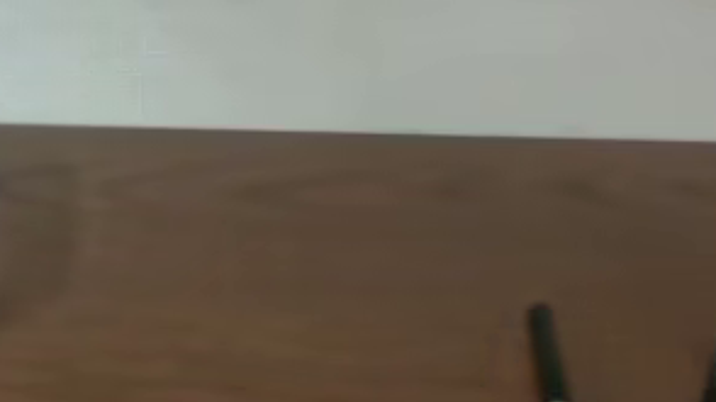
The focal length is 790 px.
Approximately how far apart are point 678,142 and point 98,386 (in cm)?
46.7

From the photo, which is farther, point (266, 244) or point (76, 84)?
point (76, 84)

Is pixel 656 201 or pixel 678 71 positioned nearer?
pixel 656 201

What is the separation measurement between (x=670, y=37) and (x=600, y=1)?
6.1cm

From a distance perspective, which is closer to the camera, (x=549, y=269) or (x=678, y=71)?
(x=549, y=269)

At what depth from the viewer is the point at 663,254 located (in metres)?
0.49

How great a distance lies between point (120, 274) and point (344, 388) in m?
0.16

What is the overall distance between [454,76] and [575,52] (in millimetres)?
93

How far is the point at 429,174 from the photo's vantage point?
23.08 inches

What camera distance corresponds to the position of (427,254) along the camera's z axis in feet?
1.61

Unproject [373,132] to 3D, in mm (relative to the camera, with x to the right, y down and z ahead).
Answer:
(13, -57, 647)

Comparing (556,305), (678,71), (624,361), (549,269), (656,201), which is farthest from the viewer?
(678,71)

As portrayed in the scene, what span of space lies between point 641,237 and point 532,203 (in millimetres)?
73

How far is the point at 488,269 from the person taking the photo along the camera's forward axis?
18.82 inches

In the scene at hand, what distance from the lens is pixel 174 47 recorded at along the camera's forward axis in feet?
2.05

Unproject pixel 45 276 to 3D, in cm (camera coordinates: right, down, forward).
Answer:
(-18.7, 4.5, 47.0)

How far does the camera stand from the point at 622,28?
0.59 m

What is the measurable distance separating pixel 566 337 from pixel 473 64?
258 millimetres

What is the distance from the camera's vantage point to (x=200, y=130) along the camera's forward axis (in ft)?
2.15

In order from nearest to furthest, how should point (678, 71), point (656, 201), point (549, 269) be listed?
1. point (549, 269)
2. point (656, 201)
3. point (678, 71)

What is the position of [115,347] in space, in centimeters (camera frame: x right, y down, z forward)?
(-12.6, 7.6, 41.5)

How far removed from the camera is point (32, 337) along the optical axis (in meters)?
0.42

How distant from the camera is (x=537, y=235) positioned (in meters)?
0.51
